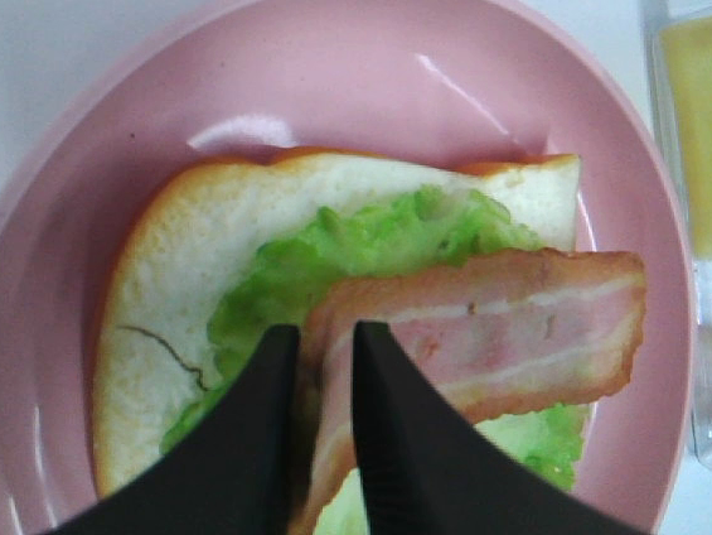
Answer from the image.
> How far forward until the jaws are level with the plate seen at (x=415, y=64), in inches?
2.8
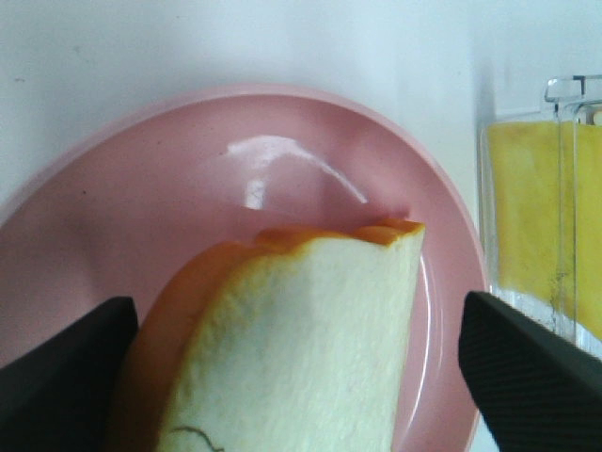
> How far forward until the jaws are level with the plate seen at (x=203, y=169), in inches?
2.0
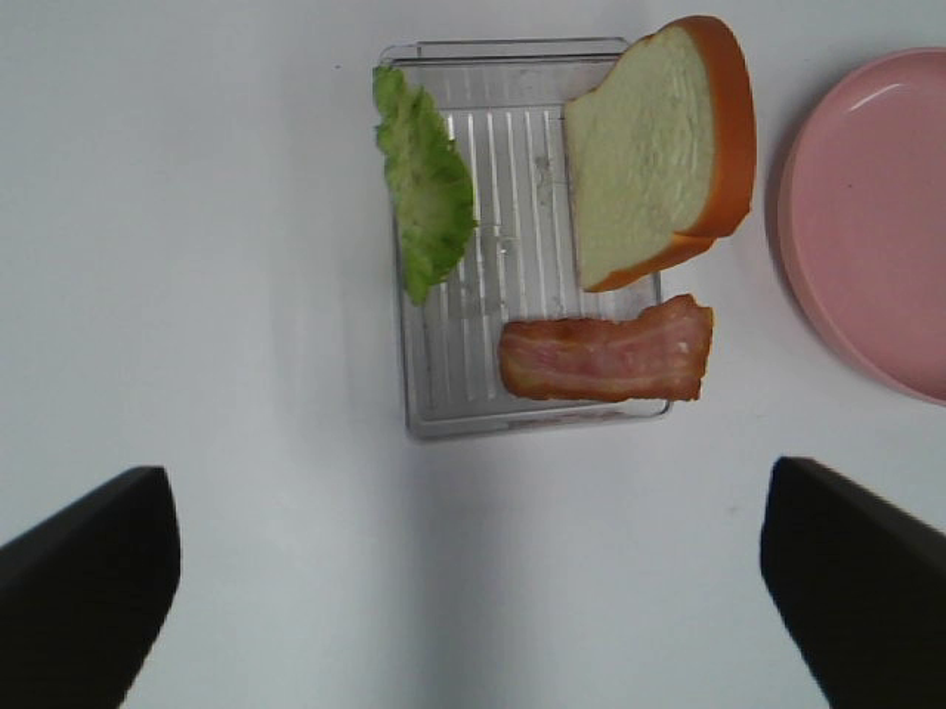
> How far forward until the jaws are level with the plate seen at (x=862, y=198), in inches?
13.0
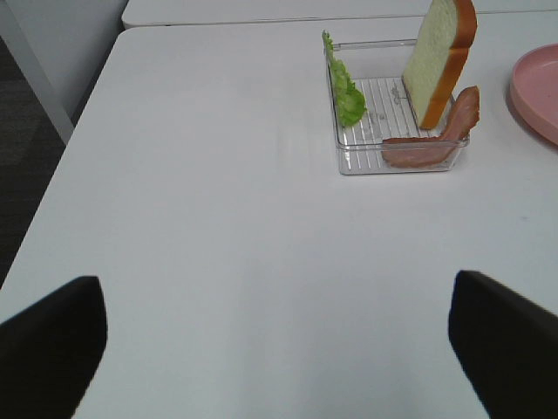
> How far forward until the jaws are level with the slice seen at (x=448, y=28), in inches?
14.5
